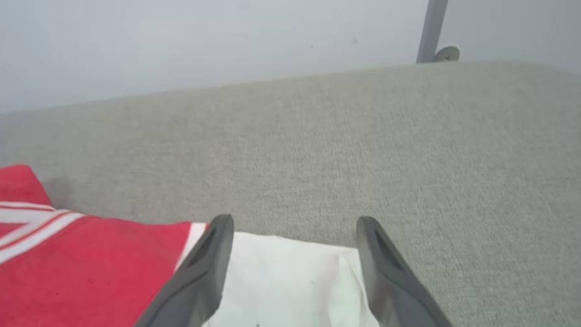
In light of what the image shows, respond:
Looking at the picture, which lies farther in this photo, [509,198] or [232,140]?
[232,140]

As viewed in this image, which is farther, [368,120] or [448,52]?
[448,52]

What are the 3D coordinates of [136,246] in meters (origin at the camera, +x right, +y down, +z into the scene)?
(-0.090, 0.049, 0.185)

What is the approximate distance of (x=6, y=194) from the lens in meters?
0.202

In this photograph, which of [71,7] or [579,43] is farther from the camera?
[579,43]

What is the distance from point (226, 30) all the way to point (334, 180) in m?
0.321

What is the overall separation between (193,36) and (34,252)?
367mm

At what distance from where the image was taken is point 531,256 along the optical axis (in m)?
0.184

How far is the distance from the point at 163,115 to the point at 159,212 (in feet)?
0.415

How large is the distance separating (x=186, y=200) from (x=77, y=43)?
14.52 inches

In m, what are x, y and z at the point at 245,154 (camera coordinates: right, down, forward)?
(-0.037, -0.007, 0.263)

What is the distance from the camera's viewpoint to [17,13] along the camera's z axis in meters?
0.410

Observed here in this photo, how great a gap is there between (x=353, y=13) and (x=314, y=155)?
288 millimetres

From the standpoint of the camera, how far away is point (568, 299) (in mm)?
166

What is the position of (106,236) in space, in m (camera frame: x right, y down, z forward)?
(-0.108, 0.043, 0.185)

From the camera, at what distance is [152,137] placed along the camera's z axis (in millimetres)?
292

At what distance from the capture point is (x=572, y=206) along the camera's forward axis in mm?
205

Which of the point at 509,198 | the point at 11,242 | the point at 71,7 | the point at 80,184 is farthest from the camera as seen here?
the point at 71,7

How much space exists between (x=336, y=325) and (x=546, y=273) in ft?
0.405

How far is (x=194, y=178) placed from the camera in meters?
0.249

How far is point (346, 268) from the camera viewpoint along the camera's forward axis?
19.0 centimetres

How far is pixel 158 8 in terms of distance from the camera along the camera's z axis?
0.424 metres

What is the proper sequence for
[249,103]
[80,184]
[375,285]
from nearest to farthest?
[375,285]
[80,184]
[249,103]
